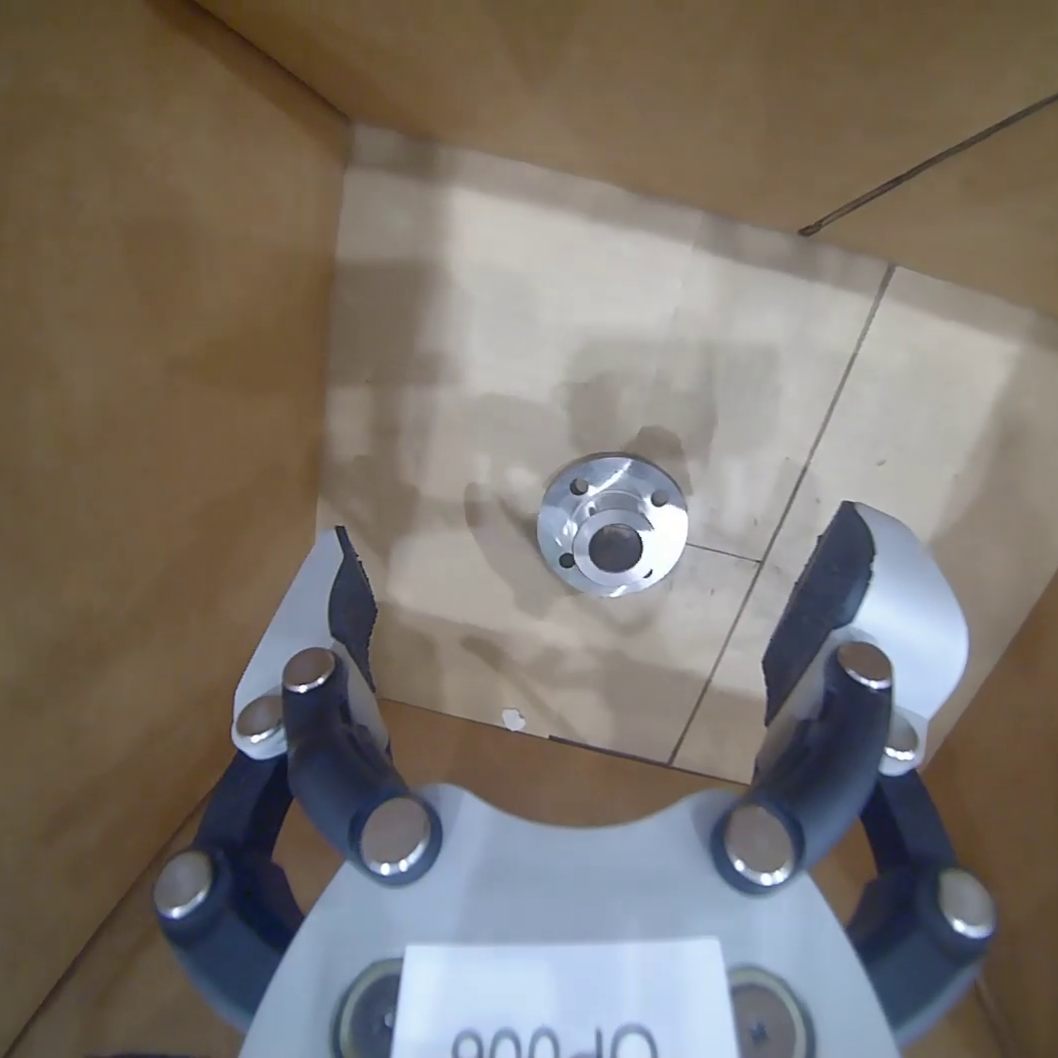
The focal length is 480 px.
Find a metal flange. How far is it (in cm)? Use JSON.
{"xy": [613, 542], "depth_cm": 17.9}
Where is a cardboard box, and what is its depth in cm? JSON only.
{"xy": [147, 299], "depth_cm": 9.3}
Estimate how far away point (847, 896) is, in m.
0.19
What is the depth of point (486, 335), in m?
0.17
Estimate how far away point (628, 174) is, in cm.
13.5
